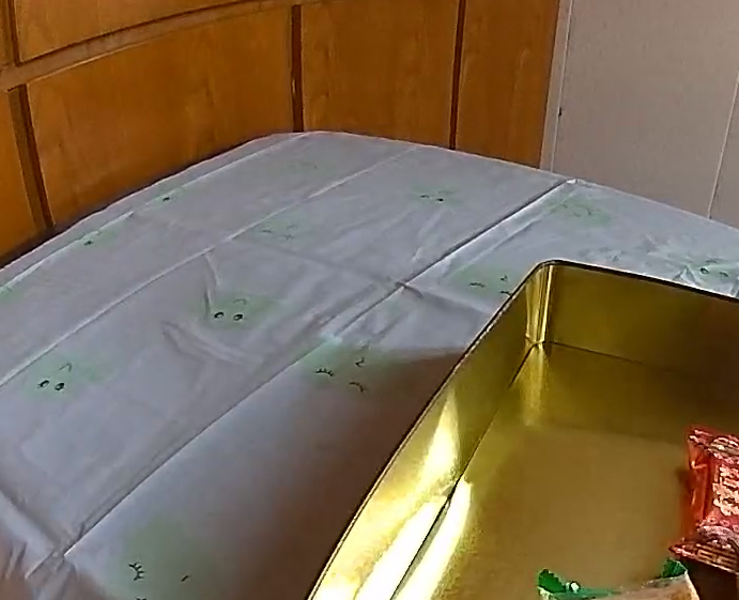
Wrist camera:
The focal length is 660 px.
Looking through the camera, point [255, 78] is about 83 centimeters away.
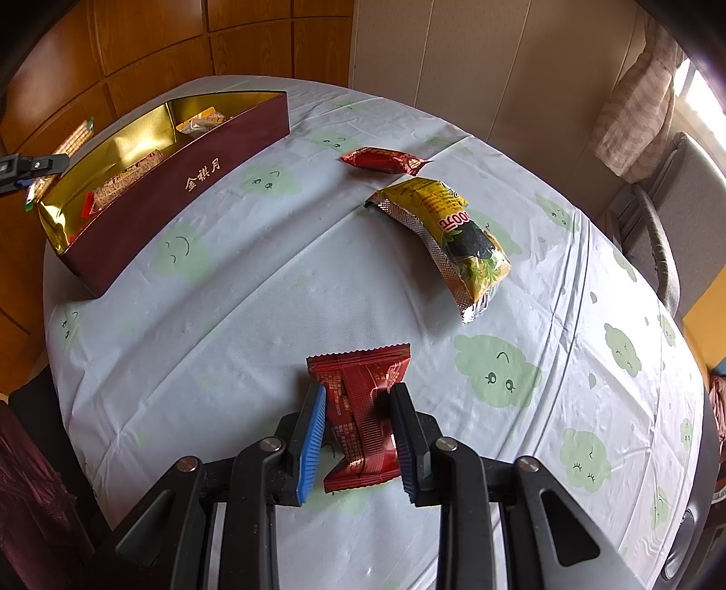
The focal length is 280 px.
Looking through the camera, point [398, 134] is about 28 centimeters away.
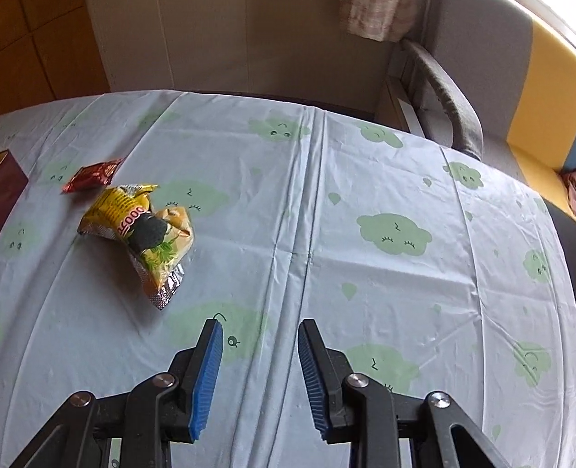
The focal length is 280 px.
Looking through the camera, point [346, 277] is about 21 centimeters away.
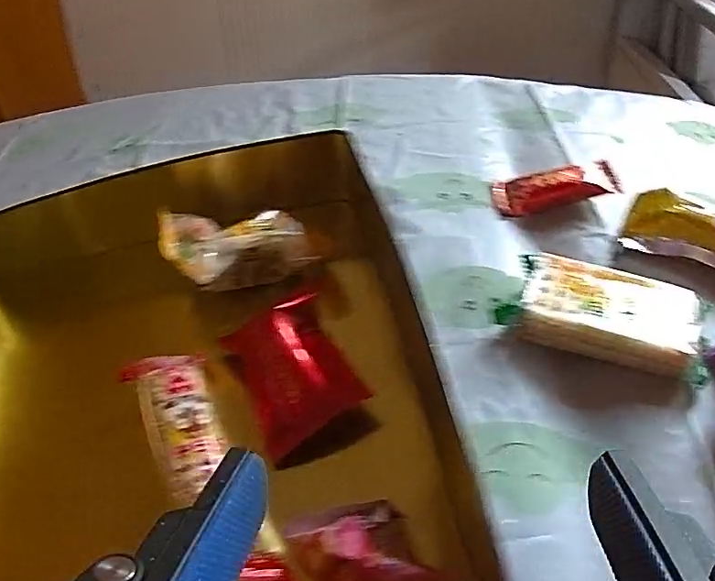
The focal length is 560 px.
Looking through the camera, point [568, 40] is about 124 centimeters away.
